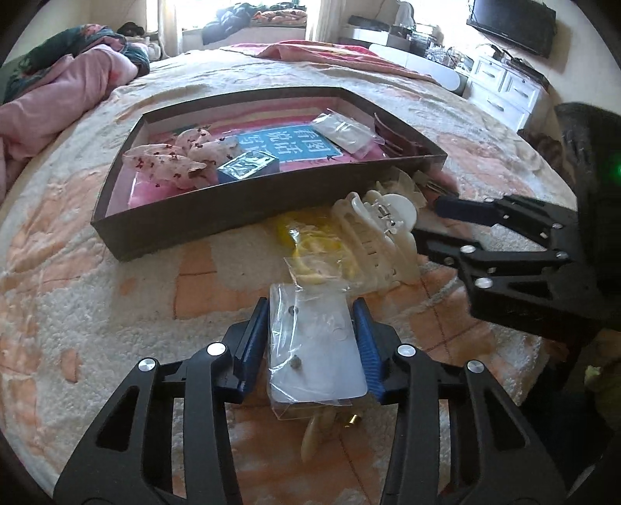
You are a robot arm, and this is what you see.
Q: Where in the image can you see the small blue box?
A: (248, 165)
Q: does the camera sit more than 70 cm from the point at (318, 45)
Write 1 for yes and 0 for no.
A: 1
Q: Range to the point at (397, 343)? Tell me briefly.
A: About 8.2 cm from the camera.
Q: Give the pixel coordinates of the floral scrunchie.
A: (174, 159)
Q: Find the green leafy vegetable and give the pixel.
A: The camera can't see the green leafy vegetable from here.
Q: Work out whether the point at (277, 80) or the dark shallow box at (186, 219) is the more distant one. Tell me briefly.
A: That's the point at (277, 80).
